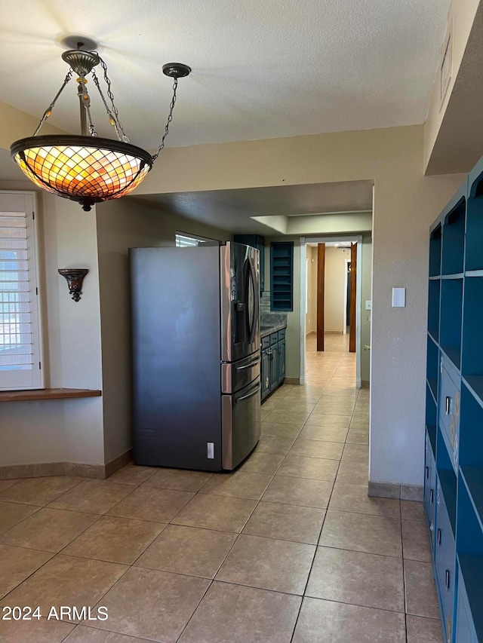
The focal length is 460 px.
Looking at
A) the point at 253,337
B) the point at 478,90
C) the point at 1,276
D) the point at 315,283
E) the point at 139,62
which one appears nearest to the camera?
the point at 478,90

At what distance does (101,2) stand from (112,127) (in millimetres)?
1353

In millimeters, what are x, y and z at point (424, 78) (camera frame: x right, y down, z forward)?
(877, -1164, 2223)

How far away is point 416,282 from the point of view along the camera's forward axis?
9.67ft

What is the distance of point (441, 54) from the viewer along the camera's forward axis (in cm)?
193

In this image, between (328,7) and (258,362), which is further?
(258,362)

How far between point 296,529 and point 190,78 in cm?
250

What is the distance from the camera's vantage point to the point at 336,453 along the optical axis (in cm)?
392

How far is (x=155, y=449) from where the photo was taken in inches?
144

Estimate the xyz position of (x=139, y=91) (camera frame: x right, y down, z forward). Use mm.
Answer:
(-529, -1191, 2400)

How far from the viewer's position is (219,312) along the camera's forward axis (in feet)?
11.2

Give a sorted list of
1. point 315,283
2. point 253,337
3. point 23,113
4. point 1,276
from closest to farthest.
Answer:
point 23,113 < point 1,276 < point 253,337 < point 315,283

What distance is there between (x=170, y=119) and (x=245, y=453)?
100 inches

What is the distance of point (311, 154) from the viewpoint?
3061mm

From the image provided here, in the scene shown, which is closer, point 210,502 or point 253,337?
point 210,502

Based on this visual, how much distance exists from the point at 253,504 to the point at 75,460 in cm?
141

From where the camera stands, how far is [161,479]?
3438 mm

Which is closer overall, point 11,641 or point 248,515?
point 11,641

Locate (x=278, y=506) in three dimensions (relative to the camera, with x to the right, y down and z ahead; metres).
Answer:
(0.24, 1.19, 2.98)

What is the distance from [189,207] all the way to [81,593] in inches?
115

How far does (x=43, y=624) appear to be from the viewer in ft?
6.42

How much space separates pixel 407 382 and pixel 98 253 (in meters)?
2.30

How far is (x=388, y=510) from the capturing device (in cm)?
290
